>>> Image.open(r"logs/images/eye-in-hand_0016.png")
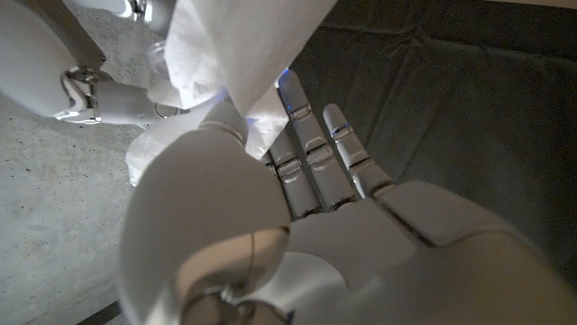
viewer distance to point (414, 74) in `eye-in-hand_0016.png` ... 45.6 centimeters
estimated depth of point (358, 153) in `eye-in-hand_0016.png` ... 12.4 centimeters
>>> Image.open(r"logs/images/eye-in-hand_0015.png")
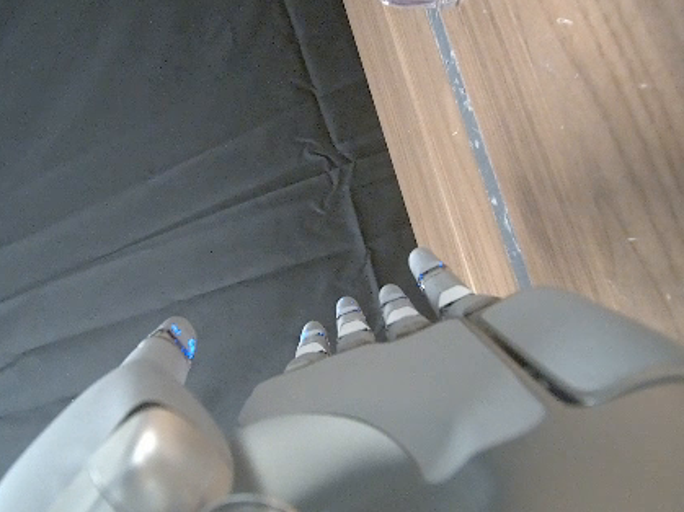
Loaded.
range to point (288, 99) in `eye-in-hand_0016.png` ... 12.9 centimeters
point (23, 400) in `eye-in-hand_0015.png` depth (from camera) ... 50.8 centimeters
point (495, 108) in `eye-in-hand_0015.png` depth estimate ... 22.2 centimeters
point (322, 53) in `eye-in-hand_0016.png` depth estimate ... 58.0 centimeters
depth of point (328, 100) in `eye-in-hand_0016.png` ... 58.8 centimeters
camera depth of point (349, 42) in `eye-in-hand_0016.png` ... 53.0 centimeters
